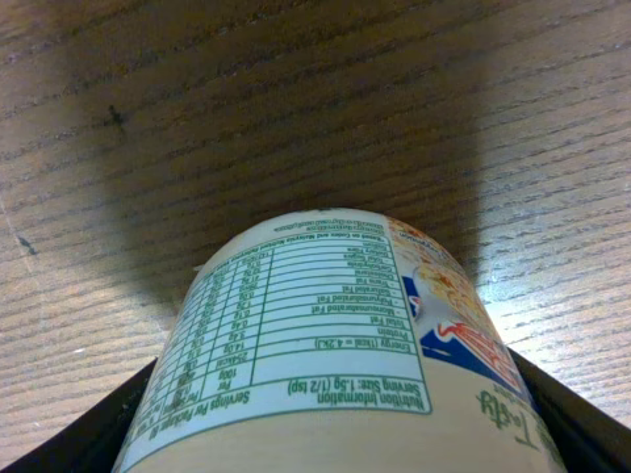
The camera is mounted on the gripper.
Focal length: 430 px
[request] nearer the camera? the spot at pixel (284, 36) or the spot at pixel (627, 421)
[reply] spot at pixel (284, 36)
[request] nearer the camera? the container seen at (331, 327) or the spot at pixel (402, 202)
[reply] container seen at (331, 327)
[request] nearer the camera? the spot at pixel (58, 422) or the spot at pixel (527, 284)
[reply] spot at pixel (527, 284)
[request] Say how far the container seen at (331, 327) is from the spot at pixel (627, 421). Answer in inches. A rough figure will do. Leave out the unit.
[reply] 5
